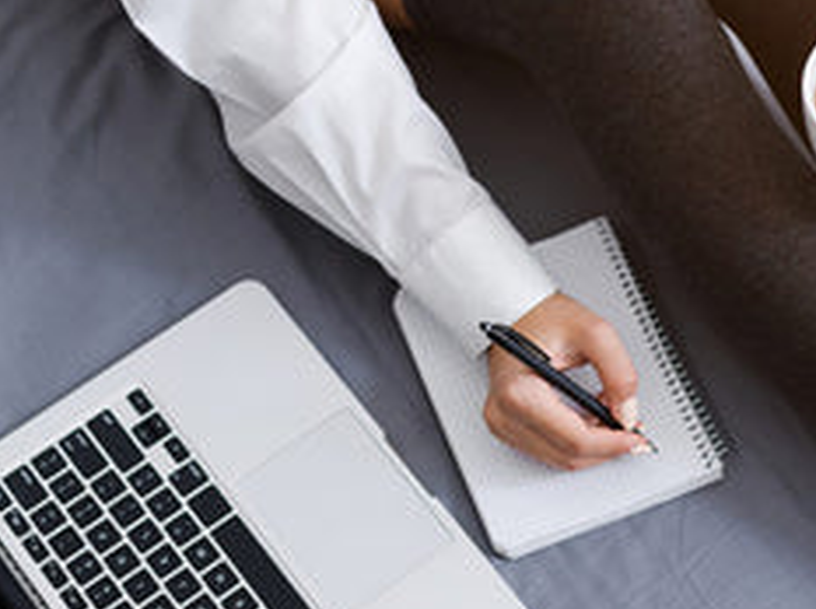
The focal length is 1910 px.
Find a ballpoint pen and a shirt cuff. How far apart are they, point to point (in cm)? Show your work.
Ballpoint pen: at (551, 372), depth ≈ 107.0 cm
Shirt cuff: at (478, 278), depth ≈ 108.9 cm
Offset across the image ≈ 6.9 cm
Depth offset = 108.9 − 107.0 = 1.9 cm
Straight-line distance = √(offset across the image² + depth offset²) = √(6.9² + 1.9²) = 7.2 cm
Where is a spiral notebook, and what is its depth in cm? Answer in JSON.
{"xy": [600, 488], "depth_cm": 110.0}
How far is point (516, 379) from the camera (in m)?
1.071
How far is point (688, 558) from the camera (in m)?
1.099
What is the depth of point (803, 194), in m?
1.076
